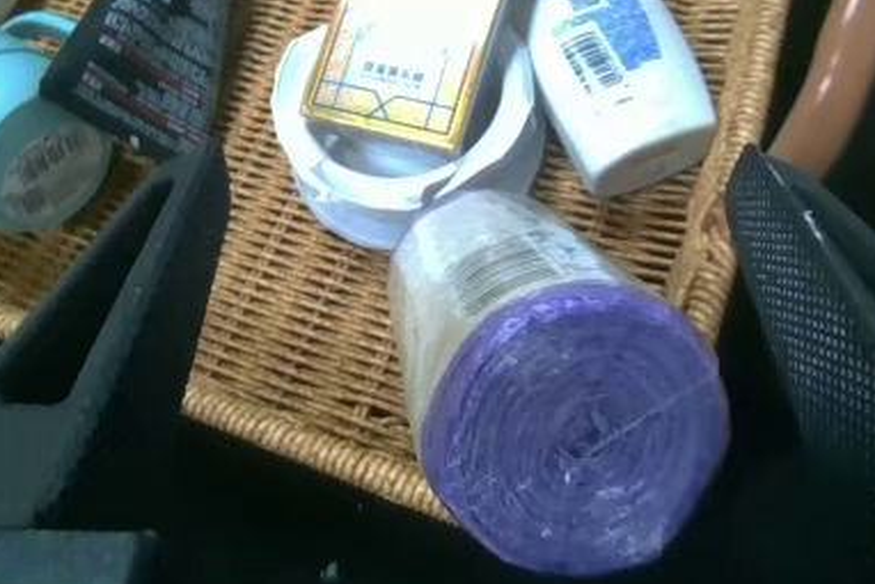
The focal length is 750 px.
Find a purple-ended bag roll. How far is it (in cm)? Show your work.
Pixel: (566, 399)
Edge pixels: (447, 507), (625, 274)
Apparent span = √((625 − 447)² + (507 − 274)²) = 293 px
True span ≈ 5.7 cm
Distance = focal length × true span ÷ apparent span = 750 × 5.7 ÷ 293 = 14.6 cm
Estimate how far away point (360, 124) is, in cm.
25.6
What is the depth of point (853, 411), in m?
0.094
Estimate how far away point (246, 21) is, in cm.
35.4
